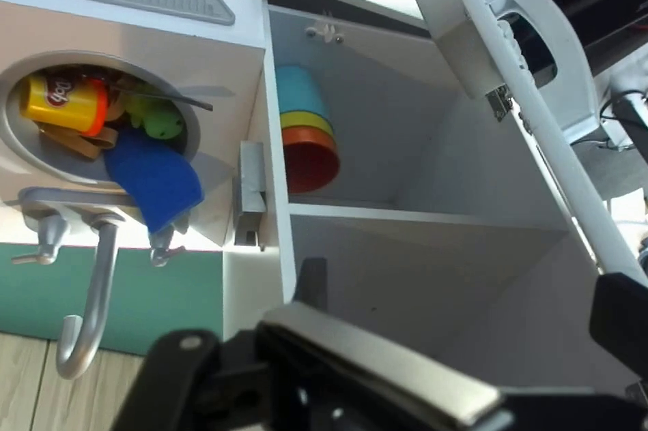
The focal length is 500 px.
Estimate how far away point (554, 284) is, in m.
0.431
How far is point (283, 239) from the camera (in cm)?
31.7
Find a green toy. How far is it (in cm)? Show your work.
Pixel: (155, 114)
Opposite edges: (129, 114), (183, 123)
Apparent span = √((183 − 129)² + (123 − 114)²) = 55 px
Real span ≈ 5.1 cm
Distance from the camera = focal length × real span / apparent span = 500 × 5.1 / 55 = 46.4 cm
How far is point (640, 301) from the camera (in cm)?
13.2
